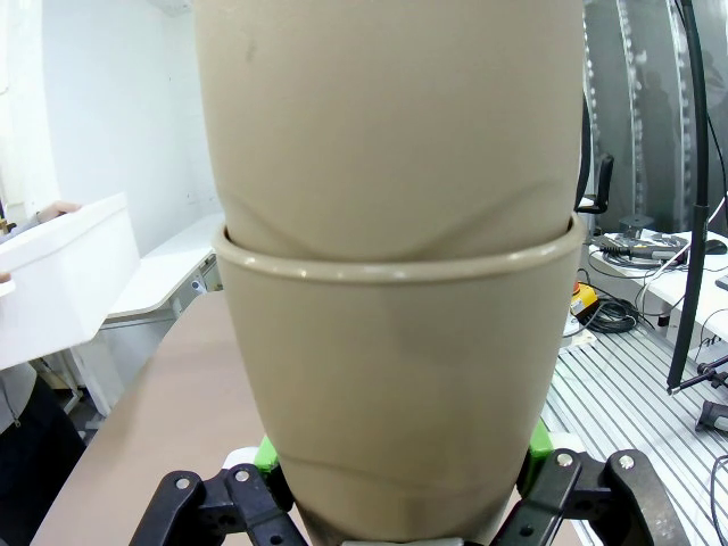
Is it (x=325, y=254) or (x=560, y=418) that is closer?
(x=325, y=254)

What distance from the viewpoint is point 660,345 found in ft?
2.50

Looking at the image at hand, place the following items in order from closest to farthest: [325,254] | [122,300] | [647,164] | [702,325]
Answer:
[325,254]
[702,325]
[122,300]
[647,164]

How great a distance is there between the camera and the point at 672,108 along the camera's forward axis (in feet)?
8.41

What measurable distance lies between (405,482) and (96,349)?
87.01 inches

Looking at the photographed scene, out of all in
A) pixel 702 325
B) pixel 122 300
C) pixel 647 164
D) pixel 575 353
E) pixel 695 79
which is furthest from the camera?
pixel 647 164

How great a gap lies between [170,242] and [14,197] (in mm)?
882

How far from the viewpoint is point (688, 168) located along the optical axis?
2608 mm

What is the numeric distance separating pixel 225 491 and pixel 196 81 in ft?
12.07

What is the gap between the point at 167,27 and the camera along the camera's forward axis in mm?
2765

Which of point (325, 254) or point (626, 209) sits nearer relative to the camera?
point (325, 254)

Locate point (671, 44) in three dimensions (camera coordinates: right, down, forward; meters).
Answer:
(2.473, -1.904, 2.250)

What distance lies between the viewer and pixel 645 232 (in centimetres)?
114.5

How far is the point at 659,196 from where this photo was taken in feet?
10.09

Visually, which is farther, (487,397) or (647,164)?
(647,164)

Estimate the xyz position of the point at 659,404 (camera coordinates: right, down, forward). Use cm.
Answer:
(53.7, 22.5, 59.5)

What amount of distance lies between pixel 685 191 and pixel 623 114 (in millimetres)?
1020

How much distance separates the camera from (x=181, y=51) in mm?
2884

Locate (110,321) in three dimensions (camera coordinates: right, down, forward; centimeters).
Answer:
(-76.5, 12.1, 108.0)

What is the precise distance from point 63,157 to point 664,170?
436.4 cm

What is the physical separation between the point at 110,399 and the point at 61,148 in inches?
52.60

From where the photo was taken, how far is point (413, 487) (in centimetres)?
7.9

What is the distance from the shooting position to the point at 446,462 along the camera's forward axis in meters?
0.08
